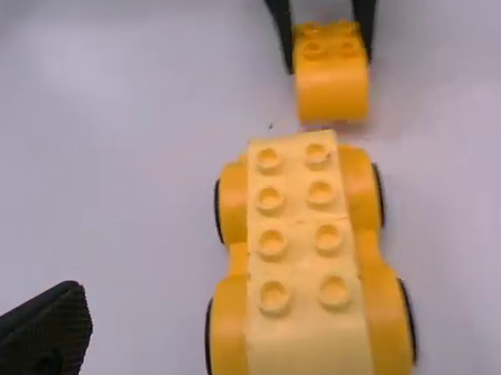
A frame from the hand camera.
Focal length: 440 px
Question: Before I pick it up, is the yellow lego block at x=330, y=53 wider than 7.7 cm? (Y/N)
Answer: N

